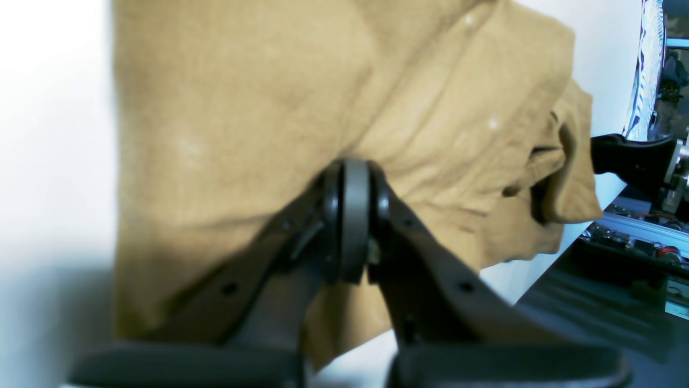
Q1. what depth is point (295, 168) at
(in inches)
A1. Roughly 4.1 in.

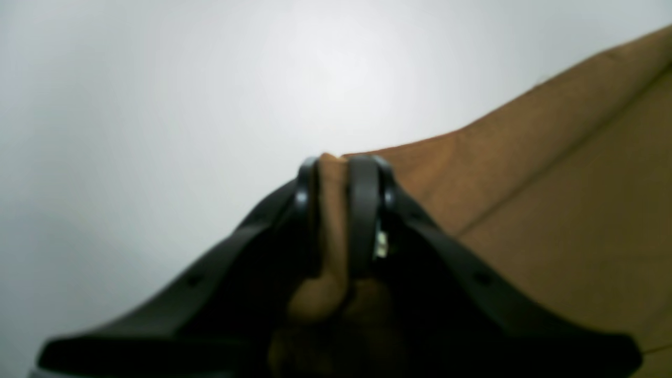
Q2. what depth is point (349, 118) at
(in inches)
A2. Roughly 4.6 in.

